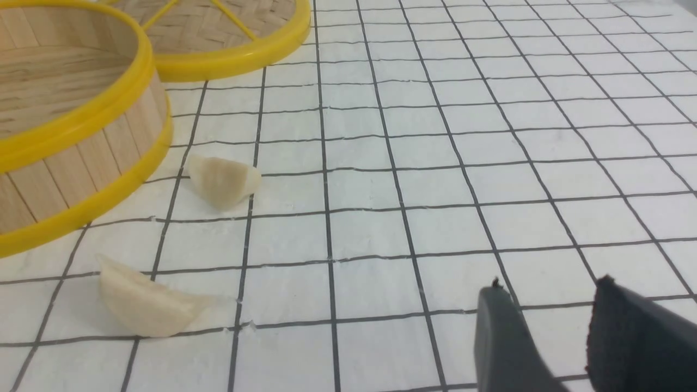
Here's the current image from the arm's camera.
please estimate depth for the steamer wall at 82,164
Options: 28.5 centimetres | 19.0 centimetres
28.5 centimetres
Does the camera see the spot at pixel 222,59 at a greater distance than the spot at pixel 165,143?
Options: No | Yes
Yes
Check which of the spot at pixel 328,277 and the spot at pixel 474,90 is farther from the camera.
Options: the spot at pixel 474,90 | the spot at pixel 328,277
the spot at pixel 474,90
